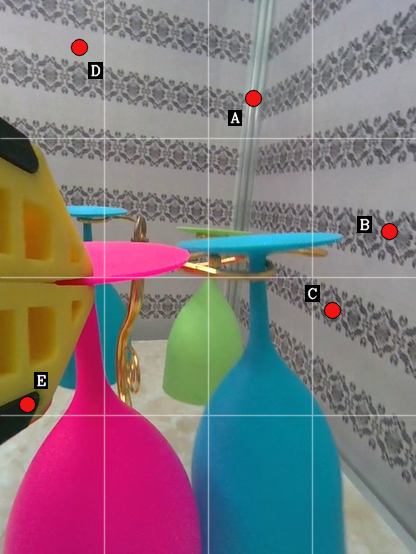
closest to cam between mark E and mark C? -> Mark E sits closer.
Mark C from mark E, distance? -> 58.6 cm
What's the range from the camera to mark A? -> 85.6 cm, roughly.
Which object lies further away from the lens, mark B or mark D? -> That would be mark D.
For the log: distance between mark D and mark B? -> About 74.8 cm, straight-line.
